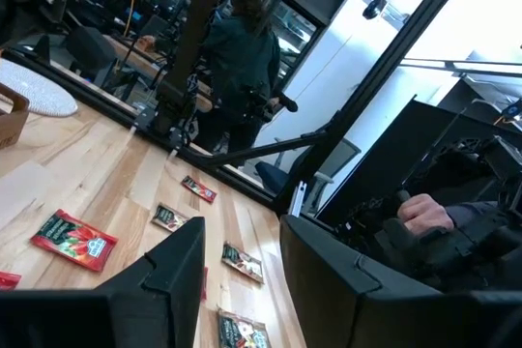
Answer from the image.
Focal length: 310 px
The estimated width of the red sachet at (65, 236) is 2.9 in.
